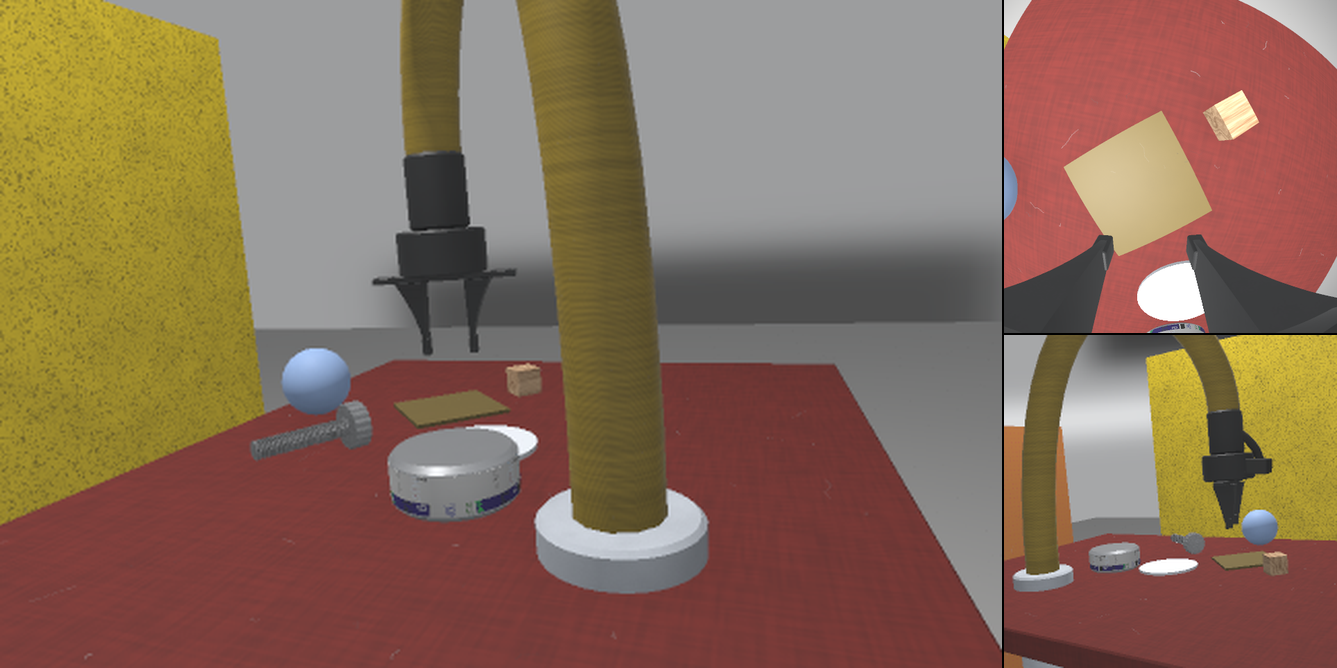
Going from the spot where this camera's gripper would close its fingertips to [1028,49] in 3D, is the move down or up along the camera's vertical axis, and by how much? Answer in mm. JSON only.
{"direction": "up", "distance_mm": 160}

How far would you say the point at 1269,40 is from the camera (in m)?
0.142

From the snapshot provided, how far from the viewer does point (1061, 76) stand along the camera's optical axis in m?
0.121

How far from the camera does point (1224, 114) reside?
0.377 feet

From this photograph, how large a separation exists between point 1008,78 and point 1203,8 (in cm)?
21.3

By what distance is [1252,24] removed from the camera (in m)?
0.137

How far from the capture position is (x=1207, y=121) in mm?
141

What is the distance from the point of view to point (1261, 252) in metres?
0.163

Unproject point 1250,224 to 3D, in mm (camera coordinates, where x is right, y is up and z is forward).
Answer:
(79, -55, 156)

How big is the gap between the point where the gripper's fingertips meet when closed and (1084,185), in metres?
0.079

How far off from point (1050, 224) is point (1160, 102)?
146 millimetres

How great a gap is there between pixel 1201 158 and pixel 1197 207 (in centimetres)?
4.0

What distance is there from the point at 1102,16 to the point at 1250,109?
157 mm

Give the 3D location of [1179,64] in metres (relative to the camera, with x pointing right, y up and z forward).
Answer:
(0.009, 0.086, 0.133)

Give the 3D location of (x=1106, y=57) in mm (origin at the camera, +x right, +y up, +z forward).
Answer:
(-51, 93, 125)

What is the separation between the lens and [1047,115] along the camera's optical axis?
0.123 meters

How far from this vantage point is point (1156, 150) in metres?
0.134

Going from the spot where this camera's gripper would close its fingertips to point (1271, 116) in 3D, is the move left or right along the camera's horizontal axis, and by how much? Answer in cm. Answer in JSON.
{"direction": "right", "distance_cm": 10.8}

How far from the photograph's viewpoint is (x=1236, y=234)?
155mm

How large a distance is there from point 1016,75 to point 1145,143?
0.150 metres

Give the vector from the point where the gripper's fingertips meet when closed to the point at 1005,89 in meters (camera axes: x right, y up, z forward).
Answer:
(-0.153, 0.118, 0.029)

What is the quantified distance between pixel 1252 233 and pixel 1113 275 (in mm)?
142
